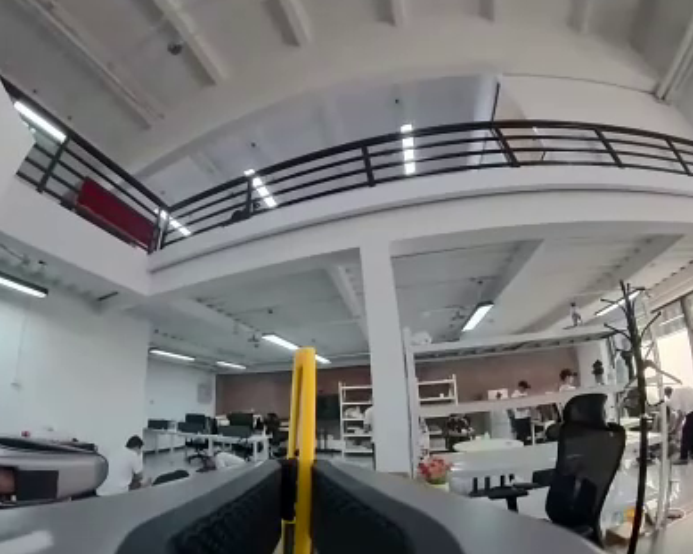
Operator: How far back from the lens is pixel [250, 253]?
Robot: 216.6 centimeters, roughly.
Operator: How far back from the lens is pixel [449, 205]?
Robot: 197.1 centimeters, roughly.
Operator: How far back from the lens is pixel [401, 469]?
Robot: 131.3 centimeters, roughly.
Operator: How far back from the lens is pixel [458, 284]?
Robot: 330.0 centimeters, roughly.
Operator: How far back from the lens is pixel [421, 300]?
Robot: 366.6 centimeters, roughly.
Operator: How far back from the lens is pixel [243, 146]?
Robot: 493.1 centimeters, roughly.
